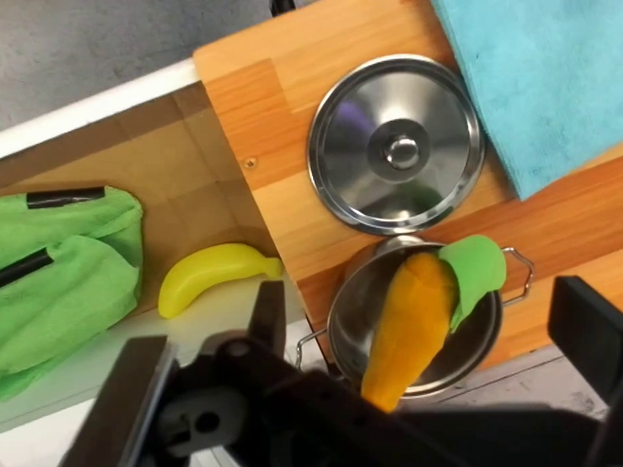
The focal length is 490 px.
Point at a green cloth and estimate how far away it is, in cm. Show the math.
Pixel: (61, 296)
Opposite edges: (16, 194), (30, 385)
Apparent size = √((30 - 16)² + (385 - 194)²) = 192 px
True size ≈ 13.5 cm
Depth = focal length × true size / apparent size = 490 × 13.5 / 192 = 34.5 cm
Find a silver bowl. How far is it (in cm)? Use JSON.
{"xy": [474, 343], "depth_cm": 28.4}
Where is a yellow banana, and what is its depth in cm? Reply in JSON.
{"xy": [212, 272], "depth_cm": 36.7}
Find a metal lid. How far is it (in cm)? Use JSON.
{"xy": [400, 128], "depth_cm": 26.2}
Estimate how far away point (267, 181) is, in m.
0.267
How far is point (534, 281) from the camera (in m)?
0.306
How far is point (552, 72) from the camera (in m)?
0.252
